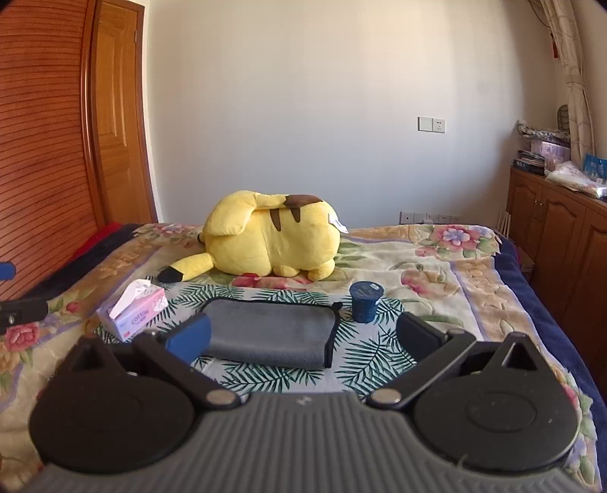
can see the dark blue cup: 1
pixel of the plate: Not in frame
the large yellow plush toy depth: 28.1 in
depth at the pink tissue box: 18.5 in
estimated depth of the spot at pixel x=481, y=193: 57.0 in
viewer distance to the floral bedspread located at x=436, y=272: 27.6 in
